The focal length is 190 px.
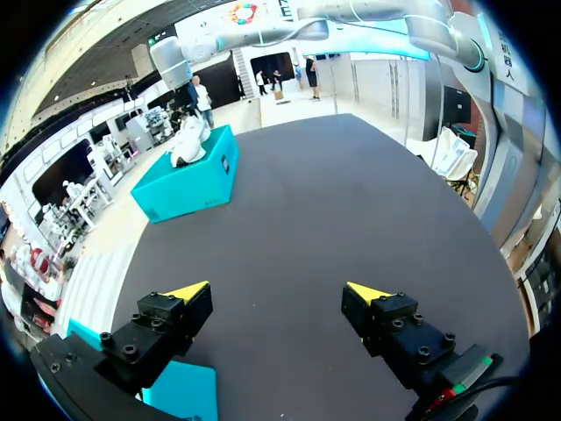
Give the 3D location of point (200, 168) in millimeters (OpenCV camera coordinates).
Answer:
(-194, -114, 421)

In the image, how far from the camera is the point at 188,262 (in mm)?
375

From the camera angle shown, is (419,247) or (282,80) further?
(282,80)

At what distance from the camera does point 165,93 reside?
5221mm

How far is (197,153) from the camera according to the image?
19.84 inches

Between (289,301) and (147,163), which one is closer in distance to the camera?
(289,301)

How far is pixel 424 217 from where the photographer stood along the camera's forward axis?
32.2 centimetres

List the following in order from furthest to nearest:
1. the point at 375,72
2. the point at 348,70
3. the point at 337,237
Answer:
1. the point at 348,70
2. the point at 375,72
3. the point at 337,237

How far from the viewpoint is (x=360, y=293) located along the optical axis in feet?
0.28

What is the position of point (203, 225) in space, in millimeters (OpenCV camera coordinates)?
(-195, 29, 457)

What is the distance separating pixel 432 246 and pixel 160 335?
41.5cm

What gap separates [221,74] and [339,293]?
801.9 centimetres

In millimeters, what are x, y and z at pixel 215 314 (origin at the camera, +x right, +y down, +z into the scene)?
(-111, 174, 277)

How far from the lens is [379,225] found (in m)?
0.34

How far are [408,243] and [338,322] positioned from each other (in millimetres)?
203

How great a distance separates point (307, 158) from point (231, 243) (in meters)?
0.38

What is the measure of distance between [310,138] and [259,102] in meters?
6.54

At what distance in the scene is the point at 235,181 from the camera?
0.58 m

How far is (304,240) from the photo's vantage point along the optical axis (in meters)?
0.36

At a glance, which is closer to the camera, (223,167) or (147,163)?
(223,167)

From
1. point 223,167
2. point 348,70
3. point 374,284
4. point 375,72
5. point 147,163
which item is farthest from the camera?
point 147,163

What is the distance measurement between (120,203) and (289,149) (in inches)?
160.07

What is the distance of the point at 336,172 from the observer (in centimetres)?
50.6
